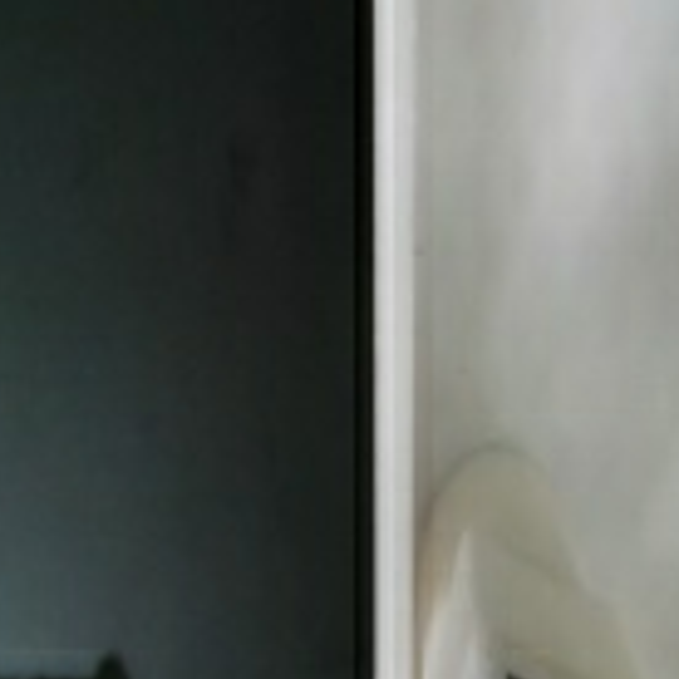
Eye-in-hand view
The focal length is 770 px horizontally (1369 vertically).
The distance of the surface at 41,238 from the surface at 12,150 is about 1.1 cm.
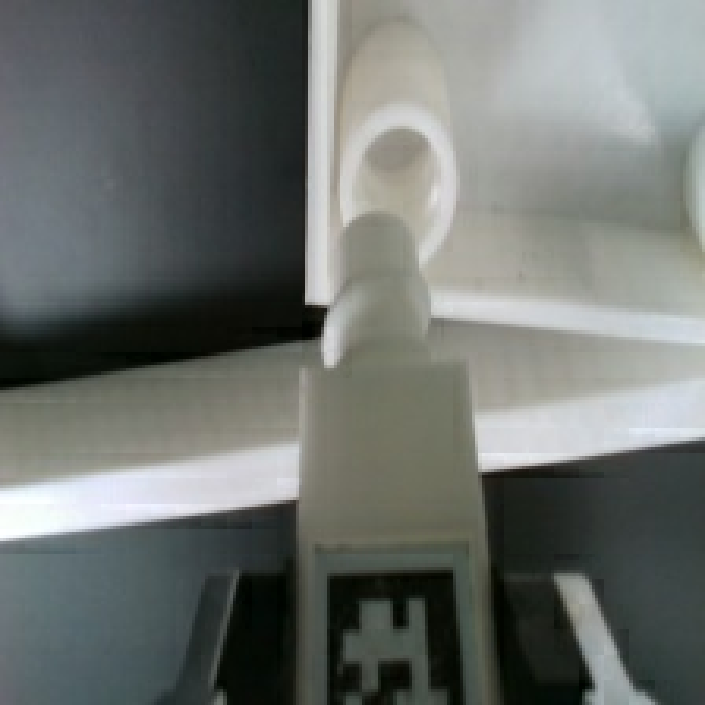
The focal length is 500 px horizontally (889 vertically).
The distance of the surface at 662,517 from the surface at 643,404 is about 10.3 cm.
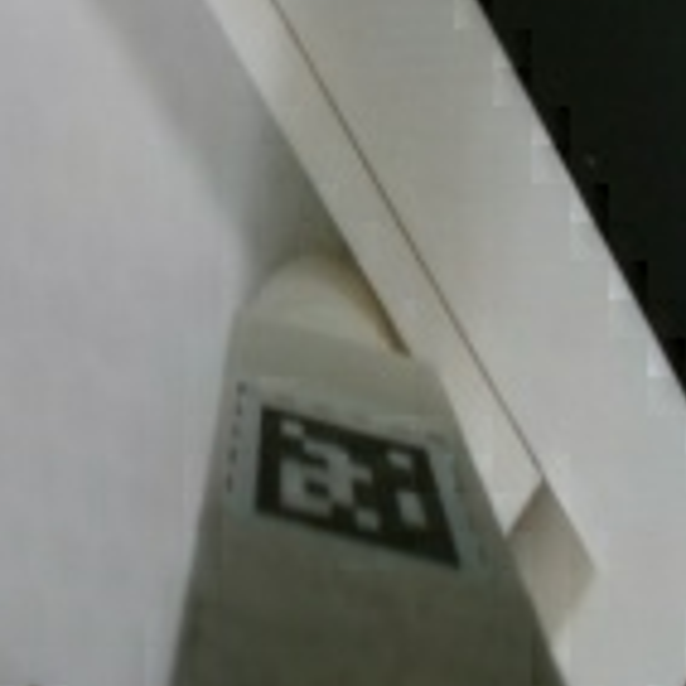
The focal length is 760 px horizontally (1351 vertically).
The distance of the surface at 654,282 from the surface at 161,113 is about 9.4 cm.
